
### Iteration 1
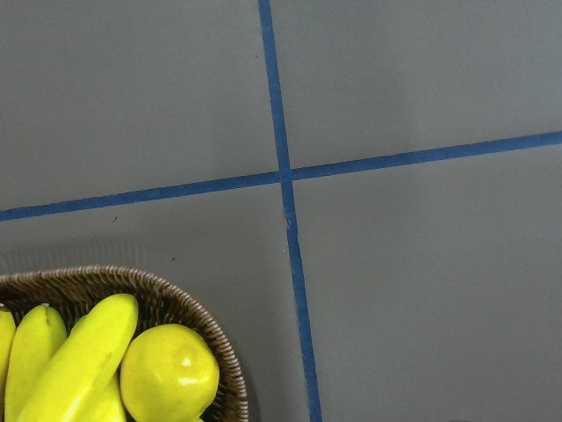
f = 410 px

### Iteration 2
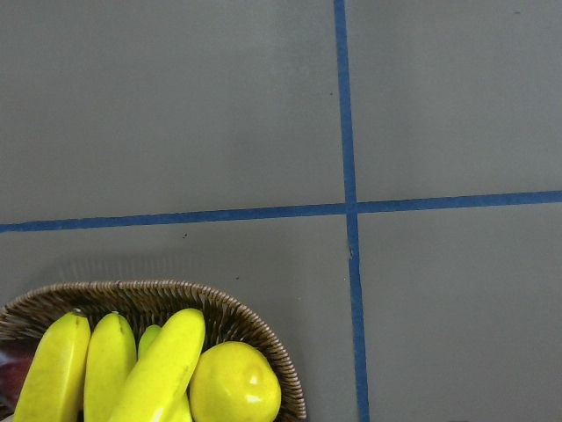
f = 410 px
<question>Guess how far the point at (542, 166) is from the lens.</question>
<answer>35.6 centimetres from the camera.</answer>
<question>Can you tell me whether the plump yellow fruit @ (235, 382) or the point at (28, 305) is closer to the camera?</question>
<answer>It looks like the plump yellow fruit @ (235, 382) is nearer.</answer>
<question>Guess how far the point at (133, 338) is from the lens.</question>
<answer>About 35.3 centimetres from the camera.</answer>
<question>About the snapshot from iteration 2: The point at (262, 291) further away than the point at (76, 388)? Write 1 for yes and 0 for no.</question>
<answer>1</answer>
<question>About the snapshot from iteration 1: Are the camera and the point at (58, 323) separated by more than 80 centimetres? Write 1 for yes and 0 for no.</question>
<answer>0</answer>
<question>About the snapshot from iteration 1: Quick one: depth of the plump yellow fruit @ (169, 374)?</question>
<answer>The depth is 28.8 centimetres.</answer>
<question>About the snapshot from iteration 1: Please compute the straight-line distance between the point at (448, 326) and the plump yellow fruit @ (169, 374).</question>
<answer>The distance is about 22.8 centimetres.</answer>
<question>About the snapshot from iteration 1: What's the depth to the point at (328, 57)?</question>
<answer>About 35.3 centimetres.</answer>
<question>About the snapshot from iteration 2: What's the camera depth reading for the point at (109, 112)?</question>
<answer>That's 40.6 centimetres.</answer>
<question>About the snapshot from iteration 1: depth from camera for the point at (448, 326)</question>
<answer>34.3 centimetres from the camera.</answer>
